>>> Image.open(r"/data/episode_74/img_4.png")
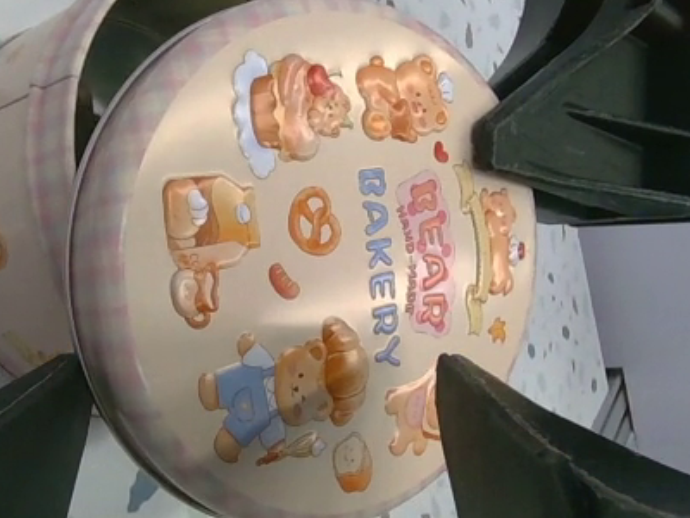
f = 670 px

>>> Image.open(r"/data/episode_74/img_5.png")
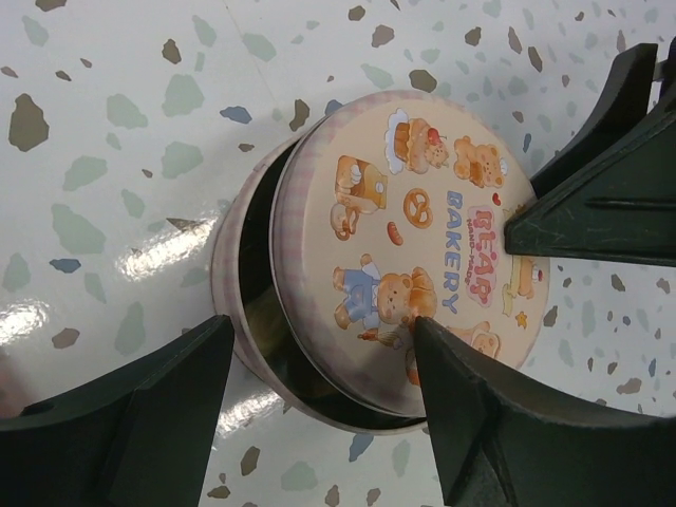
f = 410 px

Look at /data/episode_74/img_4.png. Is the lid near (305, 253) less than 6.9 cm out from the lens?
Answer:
No
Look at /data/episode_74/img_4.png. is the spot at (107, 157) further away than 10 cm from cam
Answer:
Yes
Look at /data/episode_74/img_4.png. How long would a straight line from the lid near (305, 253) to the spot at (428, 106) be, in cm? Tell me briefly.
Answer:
Around 5.6 cm, point to point.
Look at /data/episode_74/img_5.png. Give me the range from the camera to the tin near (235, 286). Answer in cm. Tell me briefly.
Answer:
13.3 cm or so.
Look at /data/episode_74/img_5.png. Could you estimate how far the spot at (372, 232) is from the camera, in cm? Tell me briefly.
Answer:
14.8 cm, roughly.
